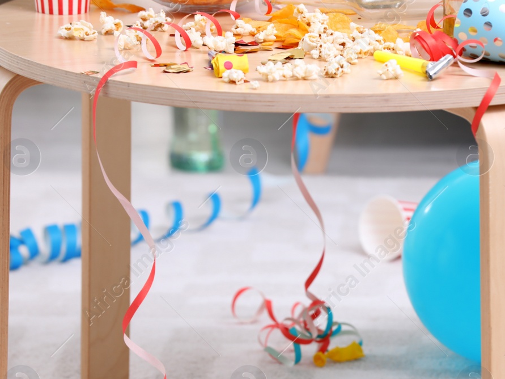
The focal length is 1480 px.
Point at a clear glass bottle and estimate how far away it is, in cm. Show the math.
Location: (195, 140)
Opposite edges: (192, 109), (200, 172)
Apparent size = sqrt((200 - 192)^2 + (172 - 109)^2) = 64 px
True size: about 11.0 cm
Distance from the camera = focal length * true size / apparent size = 1480 * 11.0 / 64 = 254.4 cm
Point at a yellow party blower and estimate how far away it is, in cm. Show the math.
Location: (416, 63)
Opposite edges: (375, 57), (449, 65)
Apparent size = sqrt((449 - 375)^2 + (65 - 57)^2) = 74 px
True size: about 6.9 cm
Distance from the camera = focal length * true size / apparent size = 1480 * 6.9 / 74 = 138.0 cm
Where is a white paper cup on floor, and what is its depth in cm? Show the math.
Location: (385, 226)
Opposite edges: (375, 255), (393, 197)
Apparent size = sqrt((393 - 375)^2 + (255 - 197)^2) = 61 px
True size: about 8.7 cm
Distance from the camera = focal length * true size / apparent size = 1480 * 8.7 / 61 = 211.1 cm
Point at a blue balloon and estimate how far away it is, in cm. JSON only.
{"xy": [460, 261], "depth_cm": 165.0}
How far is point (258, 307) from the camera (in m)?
1.950
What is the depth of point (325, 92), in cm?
132.2
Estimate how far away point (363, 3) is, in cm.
157.9
